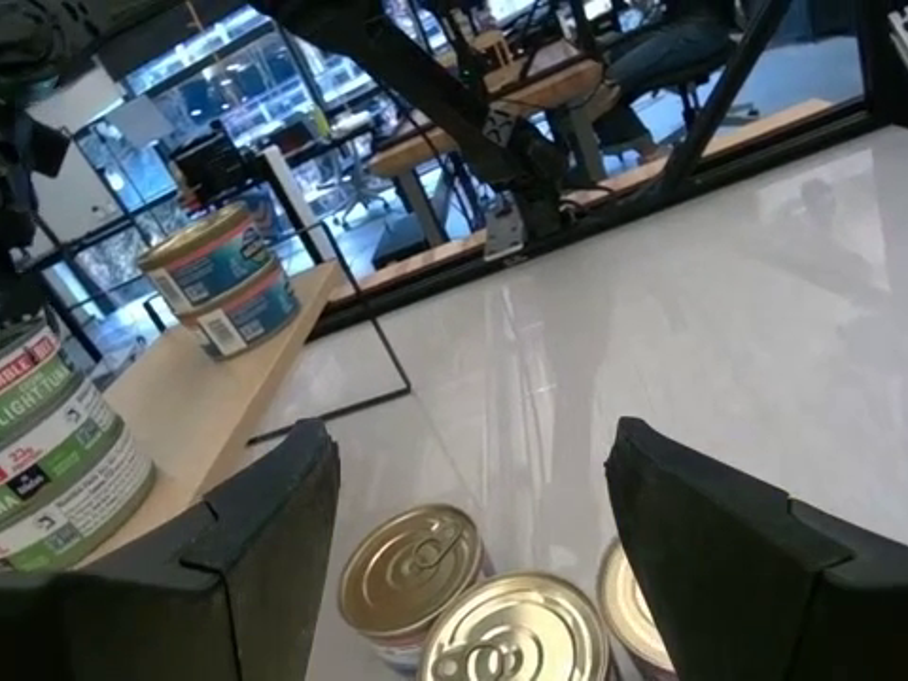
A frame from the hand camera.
[request] What distance lies between the gold lid near x=519, y=632 and the tips of the gripper? I need it in metres. A rough figure will do. Answer in a sentence.
[reply] Distance is 0.20 m.
[request] Could you tell me how far to the left or right the gold-lidded tin near x=621, y=596 is from the fingers? I need it in metres. A rough figure will do. Answer in a sentence.
[reply] It comes to 0.08 m to the right.
[request] Say how far the tool tip is from the blue-labelled tin near x=209, y=258. I need it in metres. A rough figure will do. Tell me briefly.
[reply] Roughly 0.33 m.
